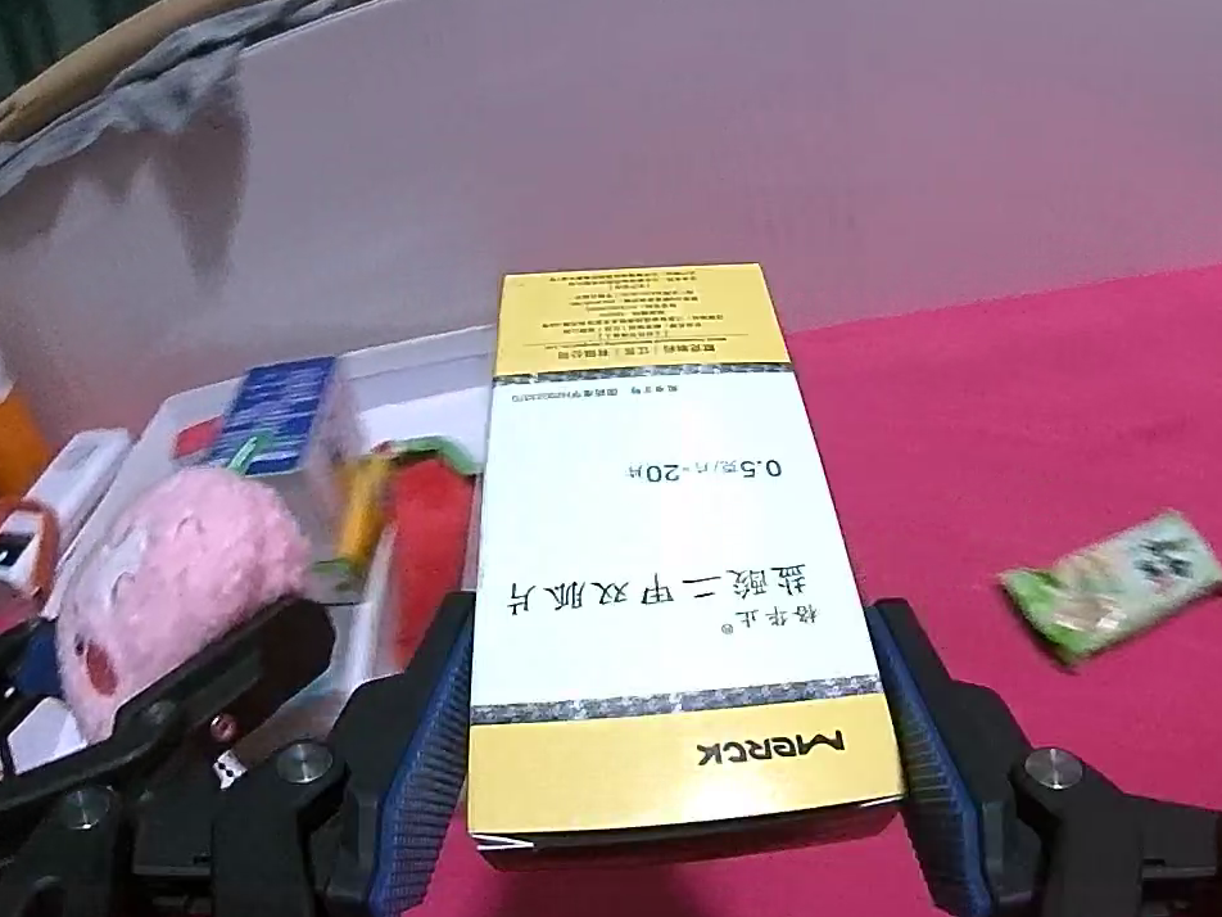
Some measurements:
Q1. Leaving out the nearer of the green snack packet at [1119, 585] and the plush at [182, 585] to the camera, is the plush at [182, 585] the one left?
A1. no

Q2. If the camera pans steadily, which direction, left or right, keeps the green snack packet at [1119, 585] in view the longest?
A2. right

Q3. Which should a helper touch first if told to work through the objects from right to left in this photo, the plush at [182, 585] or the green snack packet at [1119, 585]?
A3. the green snack packet

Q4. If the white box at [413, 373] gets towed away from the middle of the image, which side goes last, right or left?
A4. right

